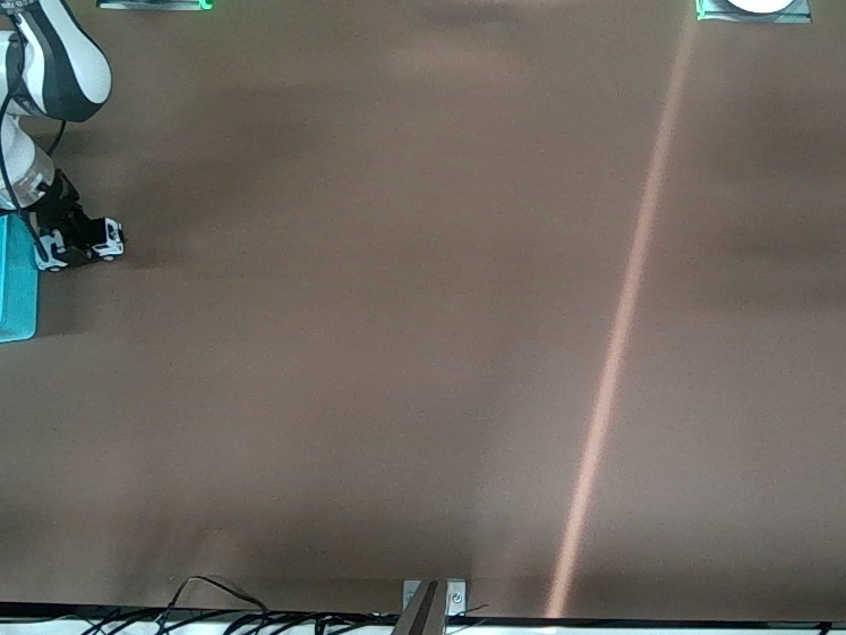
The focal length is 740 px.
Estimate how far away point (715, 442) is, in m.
1.022
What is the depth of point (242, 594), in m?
0.963
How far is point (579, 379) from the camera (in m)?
1.050
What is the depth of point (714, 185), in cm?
114.3
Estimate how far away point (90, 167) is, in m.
1.157
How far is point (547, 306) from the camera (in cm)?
108.6
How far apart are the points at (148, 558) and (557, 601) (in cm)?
54.0
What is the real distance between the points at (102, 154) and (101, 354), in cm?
32.2
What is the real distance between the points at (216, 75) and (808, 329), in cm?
99.8
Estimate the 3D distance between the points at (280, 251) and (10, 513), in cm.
50.2
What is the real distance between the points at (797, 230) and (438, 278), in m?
0.551
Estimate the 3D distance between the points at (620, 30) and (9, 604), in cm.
122.5
